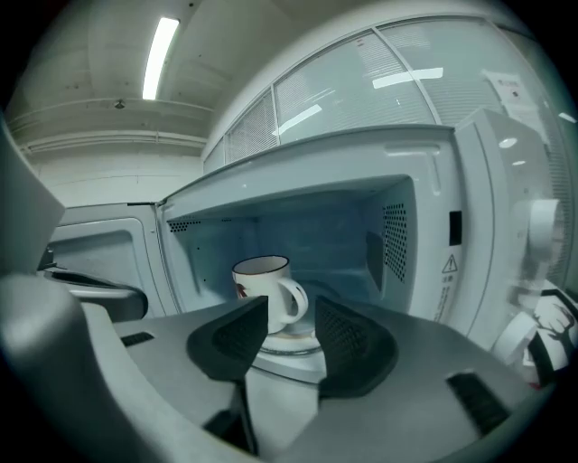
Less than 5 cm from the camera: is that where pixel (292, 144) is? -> Nope
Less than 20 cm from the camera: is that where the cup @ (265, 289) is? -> Yep
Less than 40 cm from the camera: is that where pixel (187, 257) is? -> Yep
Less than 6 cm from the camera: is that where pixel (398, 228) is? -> Nope
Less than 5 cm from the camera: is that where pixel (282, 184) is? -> Nope
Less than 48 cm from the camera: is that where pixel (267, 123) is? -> Nope
